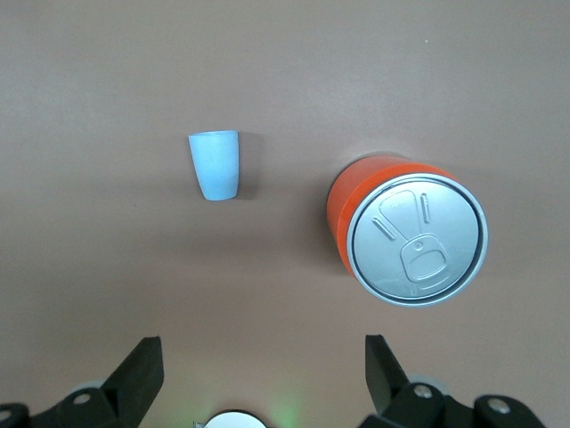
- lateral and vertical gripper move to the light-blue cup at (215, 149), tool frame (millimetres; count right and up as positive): (-96, 118)
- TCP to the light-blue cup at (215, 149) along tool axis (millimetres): 380
